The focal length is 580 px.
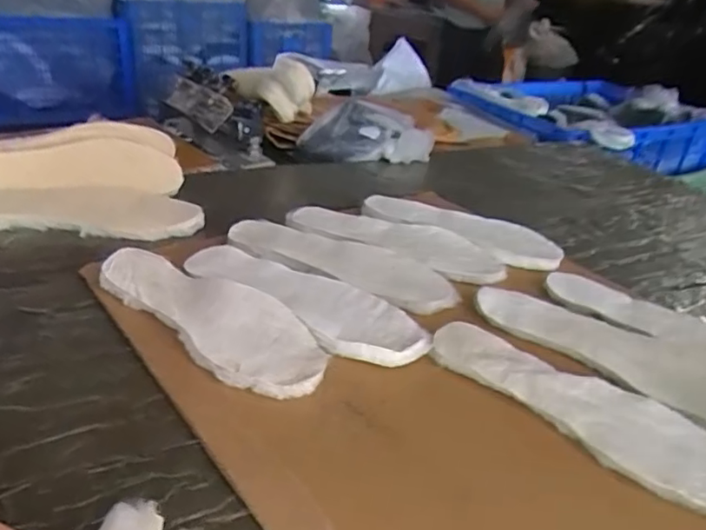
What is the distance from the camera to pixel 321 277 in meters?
0.639

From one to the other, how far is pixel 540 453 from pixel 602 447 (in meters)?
0.051

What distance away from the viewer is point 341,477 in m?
0.423

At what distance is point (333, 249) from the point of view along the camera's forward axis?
0.703 metres

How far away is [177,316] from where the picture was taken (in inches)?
21.52

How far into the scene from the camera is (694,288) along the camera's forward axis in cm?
73.8

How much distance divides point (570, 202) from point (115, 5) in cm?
233.2

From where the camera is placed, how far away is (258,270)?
0.628 metres

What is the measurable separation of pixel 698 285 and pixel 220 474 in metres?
0.642

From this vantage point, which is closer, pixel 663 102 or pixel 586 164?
pixel 586 164

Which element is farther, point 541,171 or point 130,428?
point 541,171

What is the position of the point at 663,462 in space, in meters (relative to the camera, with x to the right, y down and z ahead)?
(0.238, 0.152, 0.443)

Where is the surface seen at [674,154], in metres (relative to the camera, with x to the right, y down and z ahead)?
(0.829, -0.286, 1.489)

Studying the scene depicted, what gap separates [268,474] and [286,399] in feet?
0.248

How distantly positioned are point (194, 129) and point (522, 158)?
0.667 m

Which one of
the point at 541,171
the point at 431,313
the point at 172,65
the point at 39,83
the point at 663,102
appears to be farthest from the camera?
the point at 172,65

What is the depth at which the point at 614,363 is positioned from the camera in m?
0.553

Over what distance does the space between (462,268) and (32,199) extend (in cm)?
55.0

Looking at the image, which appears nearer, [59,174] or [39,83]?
[59,174]

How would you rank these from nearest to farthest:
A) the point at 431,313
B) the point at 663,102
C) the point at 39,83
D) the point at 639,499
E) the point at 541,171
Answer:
the point at 639,499 < the point at 431,313 < the point at 541,171 < the point at 663,102 < the point at 39,83

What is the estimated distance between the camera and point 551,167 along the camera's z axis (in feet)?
3.591

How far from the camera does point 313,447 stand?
44.6 cm

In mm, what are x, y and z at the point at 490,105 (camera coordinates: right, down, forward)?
(351, -408, 1474)
